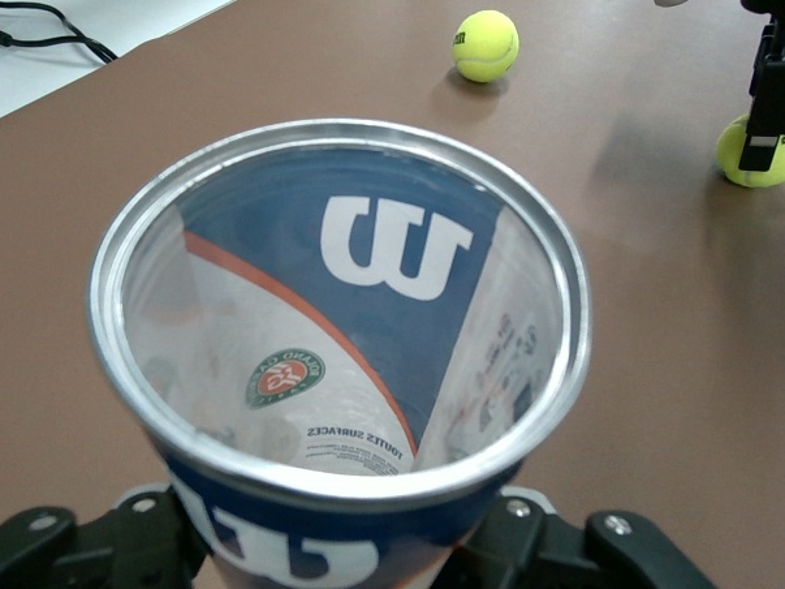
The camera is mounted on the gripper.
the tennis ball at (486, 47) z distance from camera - 48.4 cm
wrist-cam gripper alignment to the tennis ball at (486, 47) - right 11.9 cm, then up 25.9 cm
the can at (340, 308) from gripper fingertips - 5.6 cm
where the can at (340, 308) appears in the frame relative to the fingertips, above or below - above
